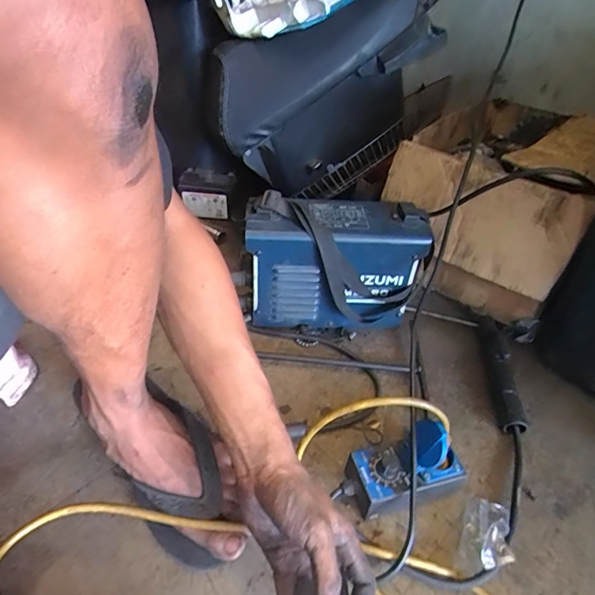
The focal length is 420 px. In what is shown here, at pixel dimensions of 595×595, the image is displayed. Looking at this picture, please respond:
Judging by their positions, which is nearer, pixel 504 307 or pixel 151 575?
pixel 151 575

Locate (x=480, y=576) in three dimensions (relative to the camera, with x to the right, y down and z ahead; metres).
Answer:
(0.178, 0.272, 0.412)

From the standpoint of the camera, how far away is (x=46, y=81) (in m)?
0.142

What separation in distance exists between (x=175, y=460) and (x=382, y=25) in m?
0.762

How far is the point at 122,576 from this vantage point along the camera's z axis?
1.338ft

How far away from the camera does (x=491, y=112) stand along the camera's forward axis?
38.98 inches

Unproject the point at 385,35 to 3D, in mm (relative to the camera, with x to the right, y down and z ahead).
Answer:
(156, -464, 748)

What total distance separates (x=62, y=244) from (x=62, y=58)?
9.0cm

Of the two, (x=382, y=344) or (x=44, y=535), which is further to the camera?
(x=382, y=344)

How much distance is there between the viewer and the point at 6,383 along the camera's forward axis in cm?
53.4

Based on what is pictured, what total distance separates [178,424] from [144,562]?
5.25 inches

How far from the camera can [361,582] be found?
334 mm

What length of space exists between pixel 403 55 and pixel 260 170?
348mm

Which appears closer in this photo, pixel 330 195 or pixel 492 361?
pixel 492 361

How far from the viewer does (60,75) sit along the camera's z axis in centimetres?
14.3

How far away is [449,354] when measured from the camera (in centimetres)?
65.6

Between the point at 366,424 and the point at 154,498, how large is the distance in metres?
0.269

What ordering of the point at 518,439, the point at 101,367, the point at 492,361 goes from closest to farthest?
the point at 101,367 → the point at 518,439 → the point at 492,361

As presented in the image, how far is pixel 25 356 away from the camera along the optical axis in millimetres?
566

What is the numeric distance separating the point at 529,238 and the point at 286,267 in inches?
13.49

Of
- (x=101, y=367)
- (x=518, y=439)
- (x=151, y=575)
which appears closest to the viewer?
(x=101, y=367)

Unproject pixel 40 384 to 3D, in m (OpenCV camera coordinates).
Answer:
(-0.347, 0.118, 0.571)

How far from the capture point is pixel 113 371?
338mm
